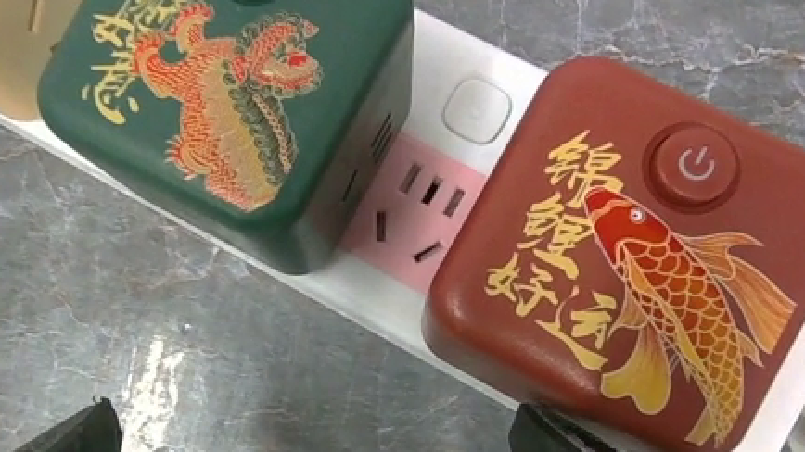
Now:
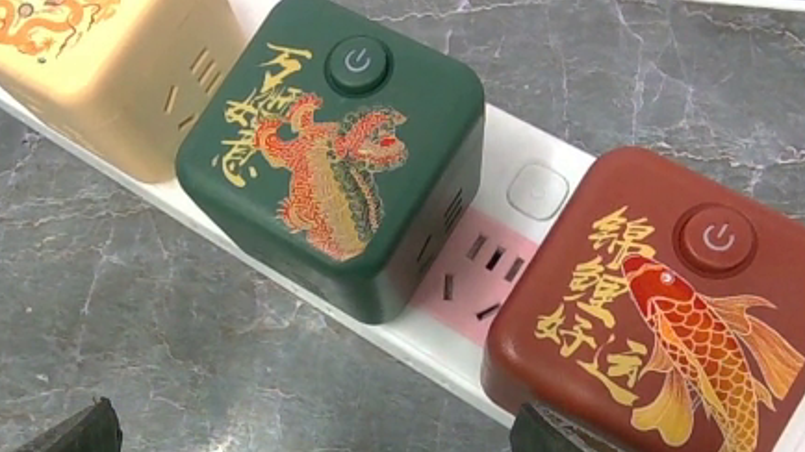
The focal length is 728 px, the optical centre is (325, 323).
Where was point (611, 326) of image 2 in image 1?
[574, 277]
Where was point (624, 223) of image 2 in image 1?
[585, 151]
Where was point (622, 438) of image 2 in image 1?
[589, 408]
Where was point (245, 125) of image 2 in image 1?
[120, 44]
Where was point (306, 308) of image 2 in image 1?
[224, 255]
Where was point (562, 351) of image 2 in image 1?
[519, 309]
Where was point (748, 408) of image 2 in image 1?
[732, 365]
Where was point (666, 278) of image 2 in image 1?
[637, 216]
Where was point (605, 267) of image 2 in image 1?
[565, 206]
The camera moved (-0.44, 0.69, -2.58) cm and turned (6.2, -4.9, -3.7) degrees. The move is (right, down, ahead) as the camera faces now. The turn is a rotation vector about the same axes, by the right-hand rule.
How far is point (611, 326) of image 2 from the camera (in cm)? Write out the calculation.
In image 1: (574, 277)
Lens distortion: small
With the camera's turn undone = (574, 277) rotated by (-6.2, 4.9, 3.7) degrees = (646, 374)
Shift in y = 374 - 326 = 48 px
Pixels from centre = 374 - 323 = 51 px
Depth = (focal length * move down - pixels from centre * move ahead) / shift = (728 * 0.69 - 51 * (-2.58)) / 48 = (502.32 - (-131.58)) / 48 = 633.9 / 48 = 13.2 cm
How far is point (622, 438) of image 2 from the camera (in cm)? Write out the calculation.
In image 1: (589, 408)
Lens distortion: small
With the camera's turn undone = (589, 408) rotated by (-6.2, 4.9, 3.7) degrees = (659, 514)
Shift in y = 514 - 438 = 76 px
Pixels from centre = 514 - 323 = 191 px
Depth = (focal length * move down - pixels from centre * move ahead) / shift = (728 * 0.69 - 191 * (-2.58)) / 76 = (502.32 - (-492.78)) / 76 = 995.1 / 76 = 13.1 cm
